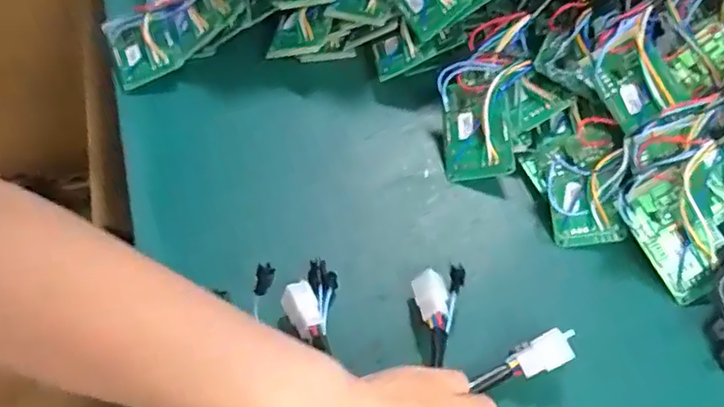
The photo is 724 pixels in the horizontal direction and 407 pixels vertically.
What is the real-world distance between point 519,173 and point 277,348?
26.5 cm

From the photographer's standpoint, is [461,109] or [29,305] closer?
[29,305]

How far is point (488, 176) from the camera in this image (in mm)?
444

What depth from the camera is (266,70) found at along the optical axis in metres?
0.52

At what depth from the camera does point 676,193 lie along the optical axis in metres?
0.40

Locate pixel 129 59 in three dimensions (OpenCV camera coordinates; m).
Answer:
(-0.183, -0.114, 0.499)

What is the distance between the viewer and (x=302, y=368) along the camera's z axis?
0.809 feet

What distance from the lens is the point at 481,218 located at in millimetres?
435

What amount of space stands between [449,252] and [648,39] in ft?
0.68

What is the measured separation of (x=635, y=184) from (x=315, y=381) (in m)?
0.27

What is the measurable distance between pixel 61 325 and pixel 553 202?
0.31 m

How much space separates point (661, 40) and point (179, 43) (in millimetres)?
368

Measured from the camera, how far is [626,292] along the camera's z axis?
0.41 meters

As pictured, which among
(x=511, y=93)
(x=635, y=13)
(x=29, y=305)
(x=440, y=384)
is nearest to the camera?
(x=29, y=305)

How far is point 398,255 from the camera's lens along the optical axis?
41.8 cm

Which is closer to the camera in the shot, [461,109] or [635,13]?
[635,13]

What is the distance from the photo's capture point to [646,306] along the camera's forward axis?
402 millimetres

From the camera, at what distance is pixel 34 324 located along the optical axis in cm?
24.2

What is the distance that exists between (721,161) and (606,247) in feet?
0.33

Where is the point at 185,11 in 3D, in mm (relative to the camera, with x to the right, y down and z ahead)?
(-139, -152, 494)

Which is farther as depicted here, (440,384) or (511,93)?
(511,93)

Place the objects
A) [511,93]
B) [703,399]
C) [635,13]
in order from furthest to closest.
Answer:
[511,93] > [635,13] > [703,399]

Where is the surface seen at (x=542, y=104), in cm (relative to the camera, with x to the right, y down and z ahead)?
(13.7, -7.5, 46.4)
